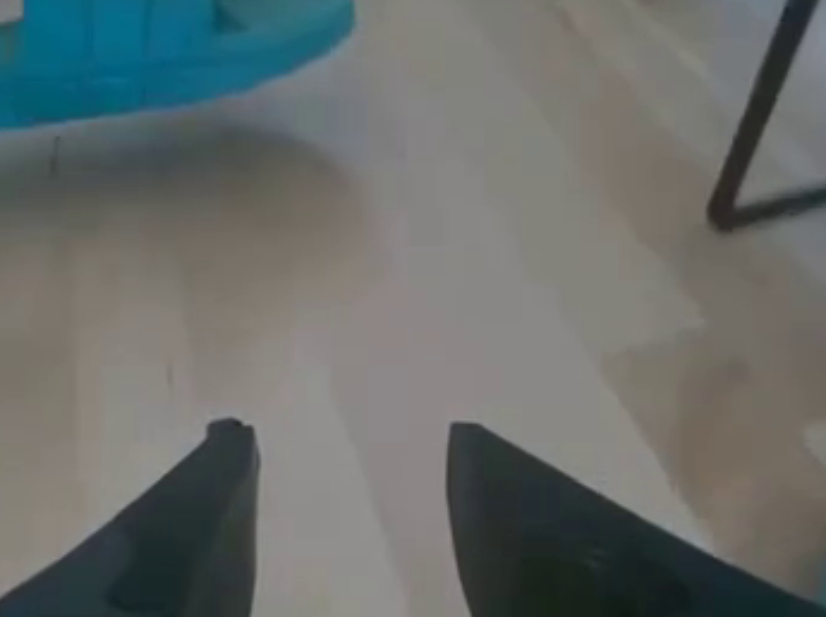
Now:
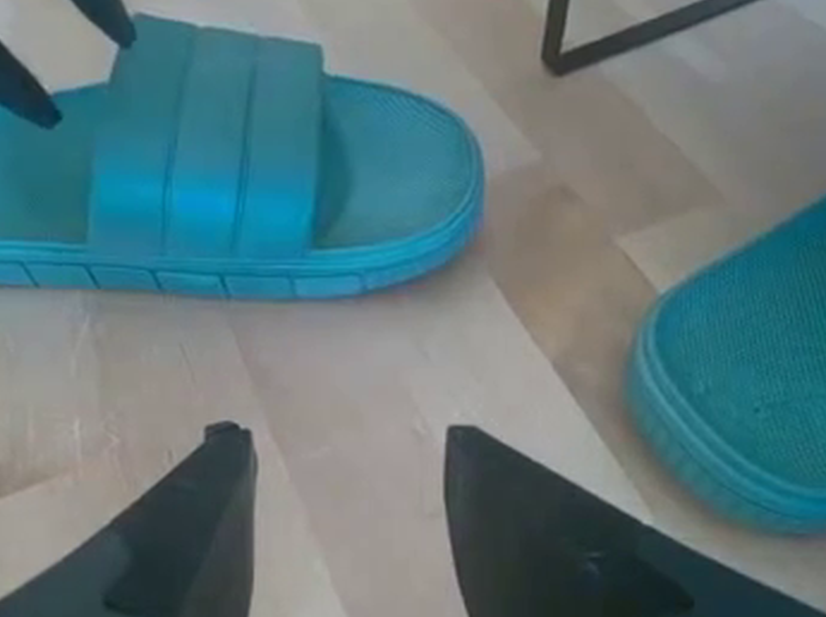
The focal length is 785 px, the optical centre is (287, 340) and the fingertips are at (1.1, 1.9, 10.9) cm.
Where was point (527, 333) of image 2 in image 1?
[697, 521]
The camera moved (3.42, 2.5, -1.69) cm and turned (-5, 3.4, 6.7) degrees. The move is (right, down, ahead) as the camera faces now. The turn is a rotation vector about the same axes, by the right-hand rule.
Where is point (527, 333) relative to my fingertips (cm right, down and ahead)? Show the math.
Match in image 1: (697, 521)
Lens distortion: small
Corrected for the turn = (697, 521) rotated by (5, -3.4, -6.7) degrees = (648, 402)
Disparity in x = 648 - 527 = 121 px
Pixels from centre = 648 - 287 = 361 px
Depth = (focal length * move right - pixels from centre * move ahead) / disparity = (785 * 3.42 - 361 * (-1.69)) / 121 = (2684.7 - (-610.09)) / 121 = 3294.79 / 121 = 27.2 cm
Right of the camera = (x - centre x) * depth / focal length = (527 - 287) * 27.2 / 785 = 8.3 cm
Down from the camera = (y - centre y) * depth / focal length = (333 - 340) * 27.2 / 785 = -0.2 cm
From the fingertips = (right, down, depth) - fingertips = (8.3, -0.2, 27.2) - (1.1, 1.9, 10.9) = (7.2, -2.1, 16.3) cm
Would the fingertips close on that exact spot? no
